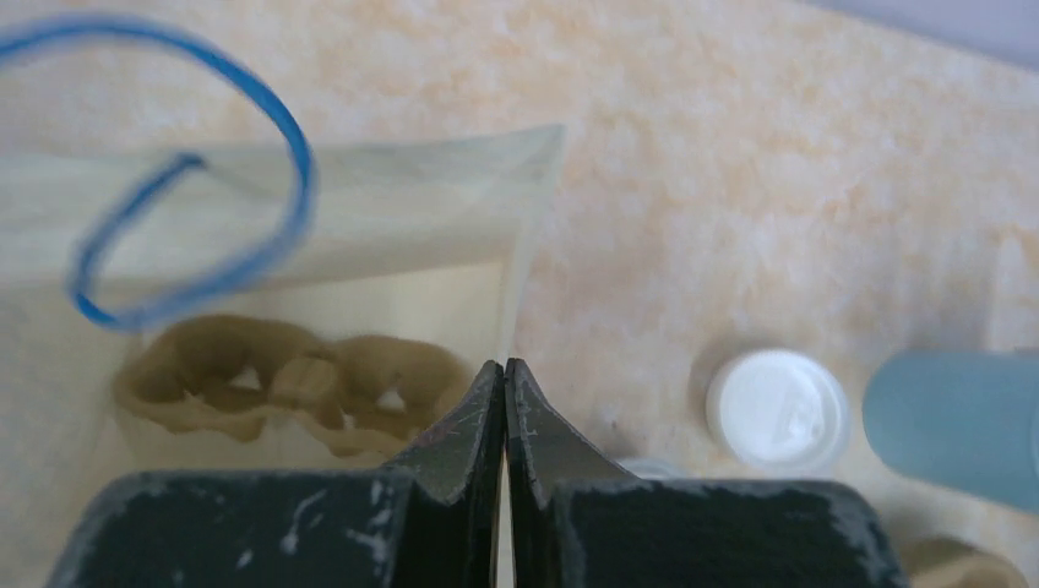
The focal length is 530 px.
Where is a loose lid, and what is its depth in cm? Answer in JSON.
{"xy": [778, 410], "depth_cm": 39.2}
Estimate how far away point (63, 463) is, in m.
0.385
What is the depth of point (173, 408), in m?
0.343
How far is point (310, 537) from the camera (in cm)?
3.1
